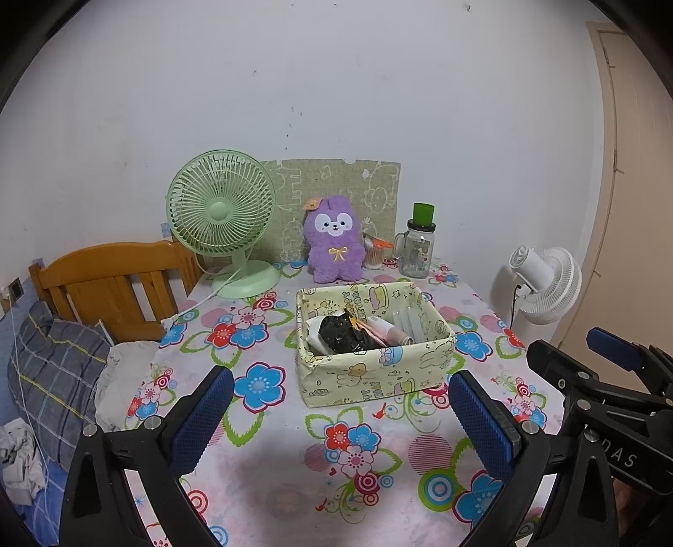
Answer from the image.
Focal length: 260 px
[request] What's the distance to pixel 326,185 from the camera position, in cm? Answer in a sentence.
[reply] Pixel 326,185 has a depth from the camera of 63 cm.
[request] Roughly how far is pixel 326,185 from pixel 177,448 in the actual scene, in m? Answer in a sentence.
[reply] As the crow flies, pixel 326,185 to pixel 177,448 is 0.67 m.
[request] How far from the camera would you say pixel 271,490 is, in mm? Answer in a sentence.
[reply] Along the camera's viewing axis, pixel 271,490 is 217 mm out.
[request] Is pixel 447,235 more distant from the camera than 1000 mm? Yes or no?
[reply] no
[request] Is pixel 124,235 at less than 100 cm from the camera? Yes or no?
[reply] yes
